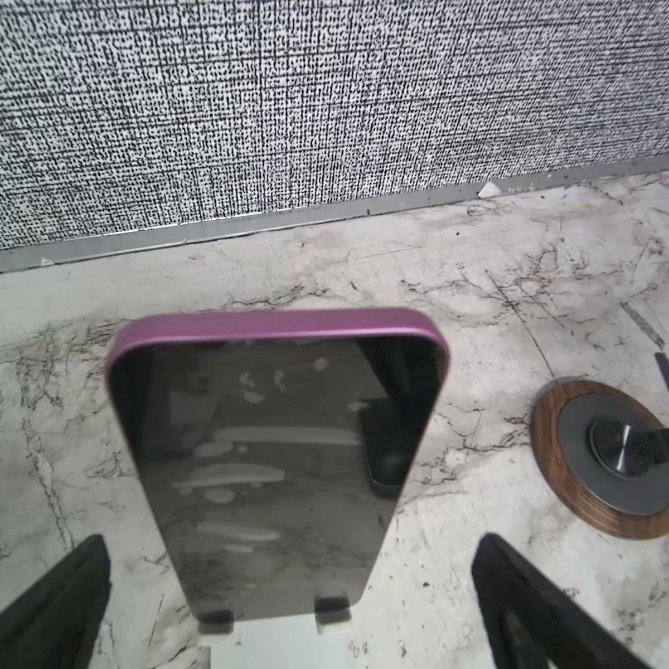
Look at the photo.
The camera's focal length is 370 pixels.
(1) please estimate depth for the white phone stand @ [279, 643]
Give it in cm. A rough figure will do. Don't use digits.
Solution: eighteen centimetres
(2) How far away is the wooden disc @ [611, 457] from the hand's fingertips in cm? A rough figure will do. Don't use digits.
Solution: twenty-four centimetres
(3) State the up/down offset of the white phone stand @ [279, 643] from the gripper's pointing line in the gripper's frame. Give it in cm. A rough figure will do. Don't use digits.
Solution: twelve centimetres down
